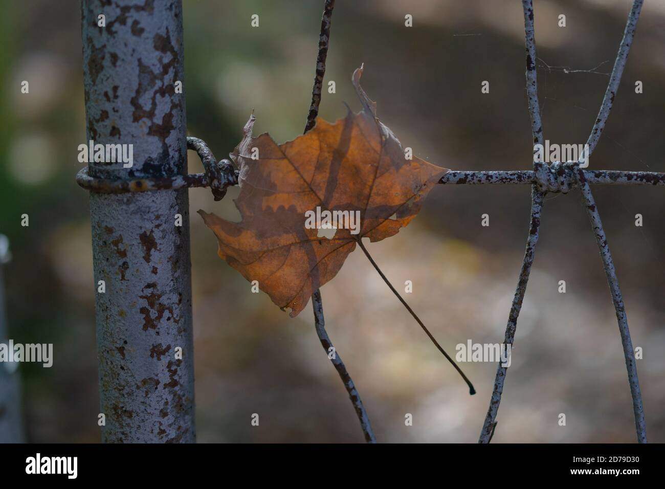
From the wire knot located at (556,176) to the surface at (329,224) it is 3.7 inches.
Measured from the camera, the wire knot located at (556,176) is 13.8 inches away.
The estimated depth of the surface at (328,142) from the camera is 13.3 inches.
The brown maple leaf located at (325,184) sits 13.6 inches from the camera.
